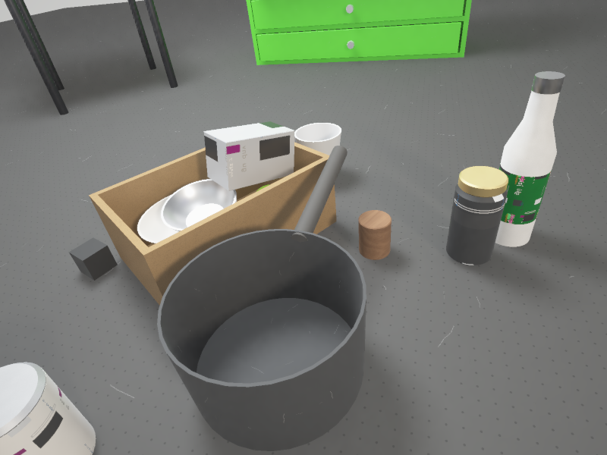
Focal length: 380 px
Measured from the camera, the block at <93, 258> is 22.7 in away.
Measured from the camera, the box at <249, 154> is 21.7 in away.
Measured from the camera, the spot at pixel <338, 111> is 41.7 in away.
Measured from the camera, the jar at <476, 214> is 18.8 in away.
